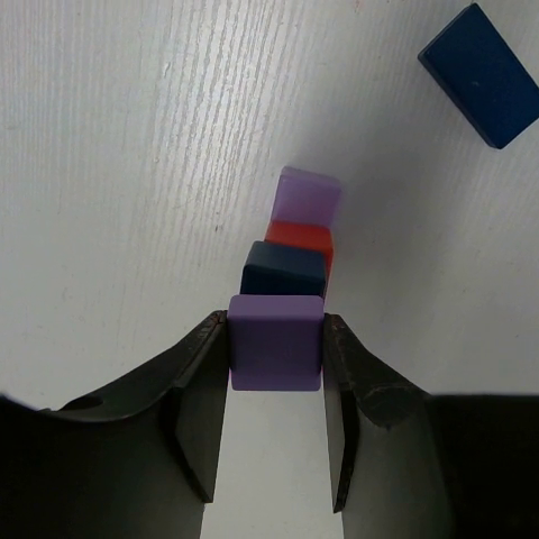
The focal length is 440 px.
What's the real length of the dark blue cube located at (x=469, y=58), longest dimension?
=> Roughly 6.0cm.
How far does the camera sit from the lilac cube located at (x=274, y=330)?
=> Roughly 13.6cm.
